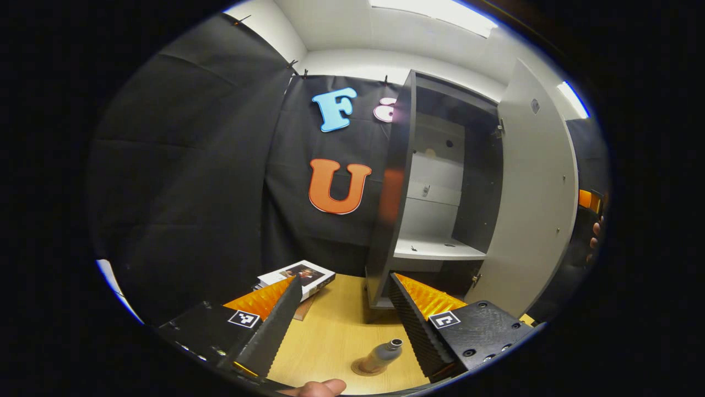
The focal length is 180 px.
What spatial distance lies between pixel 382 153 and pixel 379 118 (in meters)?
0.24

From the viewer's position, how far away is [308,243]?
0.84 meters

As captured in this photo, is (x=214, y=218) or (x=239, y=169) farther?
(x=239, y=169)

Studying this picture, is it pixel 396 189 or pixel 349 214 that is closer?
pixel 396 189

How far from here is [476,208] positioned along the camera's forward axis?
535 mm

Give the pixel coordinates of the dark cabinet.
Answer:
(392,192)

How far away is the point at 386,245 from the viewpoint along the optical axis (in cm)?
43.8

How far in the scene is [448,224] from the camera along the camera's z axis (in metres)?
0.67

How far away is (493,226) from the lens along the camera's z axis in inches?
16.58

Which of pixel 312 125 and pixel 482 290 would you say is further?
pixel 312 125

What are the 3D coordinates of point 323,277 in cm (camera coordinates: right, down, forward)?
(-9.5, 31.2, 57.1)

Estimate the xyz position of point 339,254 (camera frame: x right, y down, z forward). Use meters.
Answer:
(-0.053, 0.305, 0.837)

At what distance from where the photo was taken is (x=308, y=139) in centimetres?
85.9

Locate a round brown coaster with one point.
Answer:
(364,368)

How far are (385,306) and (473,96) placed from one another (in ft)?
2.70

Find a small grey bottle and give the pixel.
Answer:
(382,355)

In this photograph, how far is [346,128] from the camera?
34.27 inches

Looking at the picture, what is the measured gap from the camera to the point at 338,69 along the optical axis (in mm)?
862

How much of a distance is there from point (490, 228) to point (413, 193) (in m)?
0.34

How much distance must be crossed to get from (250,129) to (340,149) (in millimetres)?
460
